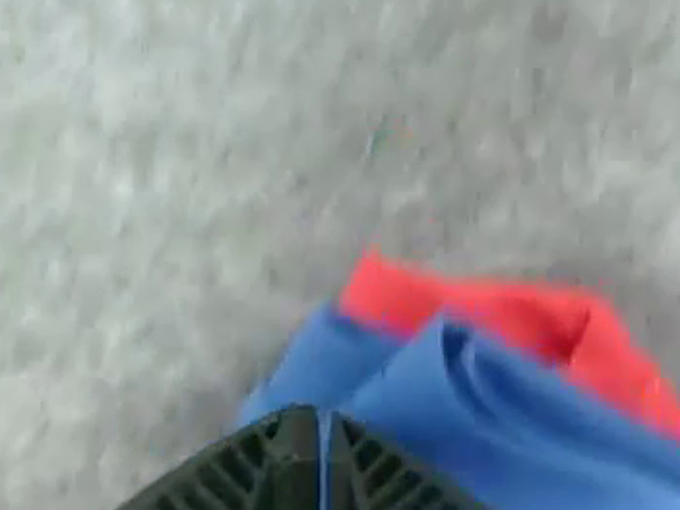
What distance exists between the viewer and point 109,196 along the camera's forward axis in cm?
16.8

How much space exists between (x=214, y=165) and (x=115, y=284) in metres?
0.030

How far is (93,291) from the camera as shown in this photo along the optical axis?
0.169 meters

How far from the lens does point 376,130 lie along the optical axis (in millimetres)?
174

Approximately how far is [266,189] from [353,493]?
78mm

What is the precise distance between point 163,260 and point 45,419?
0.037 m

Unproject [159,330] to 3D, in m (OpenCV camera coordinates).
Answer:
(-0.035, 0.015, 0.171)

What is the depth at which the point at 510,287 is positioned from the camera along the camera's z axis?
0.161 meters

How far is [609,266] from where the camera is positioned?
18.1cm

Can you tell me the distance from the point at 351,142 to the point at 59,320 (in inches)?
2.59

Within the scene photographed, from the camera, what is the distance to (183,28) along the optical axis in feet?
0.552

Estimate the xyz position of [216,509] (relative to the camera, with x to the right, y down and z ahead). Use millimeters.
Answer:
(-15, 30, 105)

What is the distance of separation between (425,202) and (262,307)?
3.9cm

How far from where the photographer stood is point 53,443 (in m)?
0.169

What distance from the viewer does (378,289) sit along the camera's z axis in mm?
154

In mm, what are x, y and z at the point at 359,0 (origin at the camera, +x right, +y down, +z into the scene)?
(4, -50, 172)

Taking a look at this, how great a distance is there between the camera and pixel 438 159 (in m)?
0.176

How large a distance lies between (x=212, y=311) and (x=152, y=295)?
1.2cm
